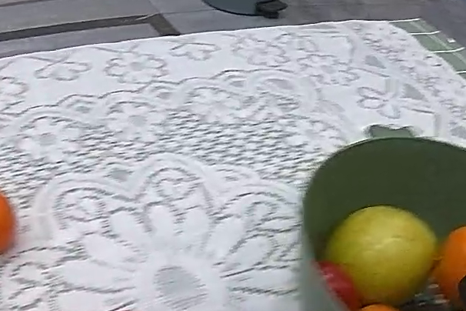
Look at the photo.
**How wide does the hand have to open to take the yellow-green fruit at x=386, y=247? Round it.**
around 6 cm

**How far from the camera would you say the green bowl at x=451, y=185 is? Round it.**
around 35 cm

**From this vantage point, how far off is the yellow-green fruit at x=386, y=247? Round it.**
around 31 cm

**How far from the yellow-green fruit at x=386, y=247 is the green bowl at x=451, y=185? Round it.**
around 8 cm

